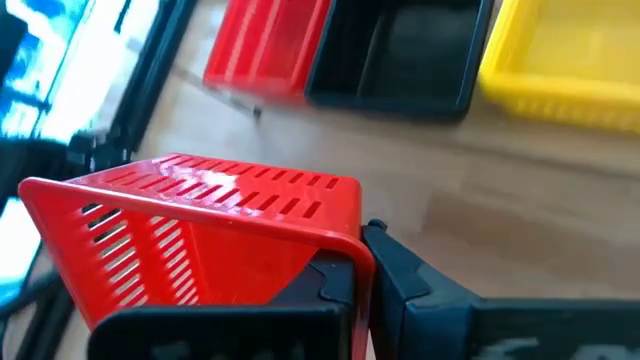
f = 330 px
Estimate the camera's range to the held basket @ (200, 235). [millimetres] 180 mm.
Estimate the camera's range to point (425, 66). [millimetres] 310 mm.
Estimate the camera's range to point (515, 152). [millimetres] 266 mm.
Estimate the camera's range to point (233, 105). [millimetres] 447 mm.
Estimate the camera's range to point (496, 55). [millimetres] 179 mm.
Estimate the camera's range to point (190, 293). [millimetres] 181 mm.
